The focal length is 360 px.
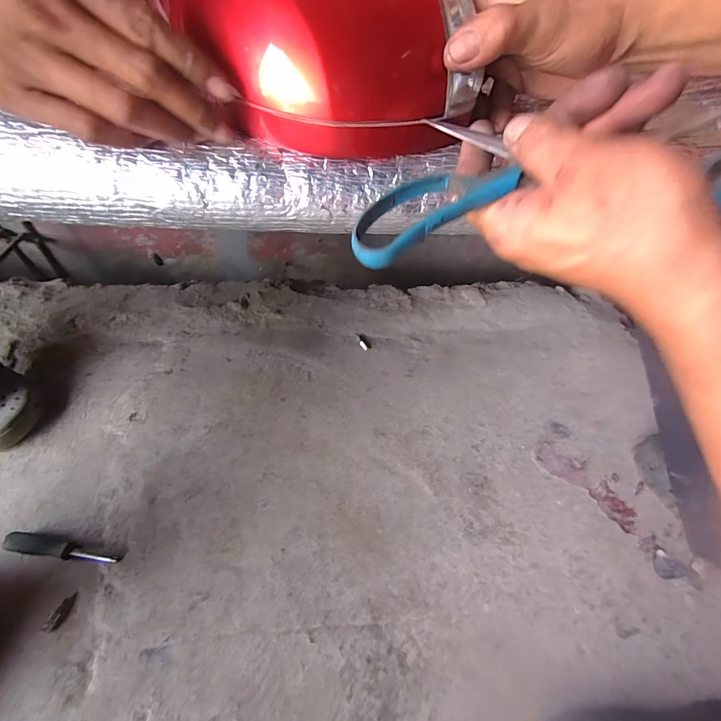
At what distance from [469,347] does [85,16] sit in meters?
0.672

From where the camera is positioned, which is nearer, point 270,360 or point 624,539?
point 624,539

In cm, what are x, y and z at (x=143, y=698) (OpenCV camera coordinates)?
(-23.5, 36.6, 38.8)

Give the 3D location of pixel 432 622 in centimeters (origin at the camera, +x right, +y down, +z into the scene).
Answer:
(8.6, 31.7, 44.0)

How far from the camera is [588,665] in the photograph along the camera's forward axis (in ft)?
1.365

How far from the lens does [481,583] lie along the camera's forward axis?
0.467 meters

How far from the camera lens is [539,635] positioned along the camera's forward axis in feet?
1.414

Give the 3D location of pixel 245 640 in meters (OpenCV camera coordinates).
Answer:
(-0.136, 0.327, 0.422)

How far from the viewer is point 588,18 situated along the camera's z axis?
0.688 ft

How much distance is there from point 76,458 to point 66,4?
0.583 m

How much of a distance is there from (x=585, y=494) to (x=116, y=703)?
2.084 feet

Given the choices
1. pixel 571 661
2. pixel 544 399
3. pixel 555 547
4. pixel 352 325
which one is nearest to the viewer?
pixel 571 661

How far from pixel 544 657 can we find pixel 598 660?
0.204 ft

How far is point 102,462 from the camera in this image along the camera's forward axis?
55.2 cm

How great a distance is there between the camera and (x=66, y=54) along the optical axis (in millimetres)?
178

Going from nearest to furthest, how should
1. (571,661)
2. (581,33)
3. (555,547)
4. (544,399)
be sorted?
(581,33)
(571,661)
(555,547)
(544,399)

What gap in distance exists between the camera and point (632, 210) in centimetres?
15.6

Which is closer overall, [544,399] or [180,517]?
[180,517]

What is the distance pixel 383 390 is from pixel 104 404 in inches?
19.00

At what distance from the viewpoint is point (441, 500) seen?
1.749 ft

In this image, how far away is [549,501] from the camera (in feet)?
1.750

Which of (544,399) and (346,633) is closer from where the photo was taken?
(346,633)

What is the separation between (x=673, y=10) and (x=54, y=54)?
339 millimetres
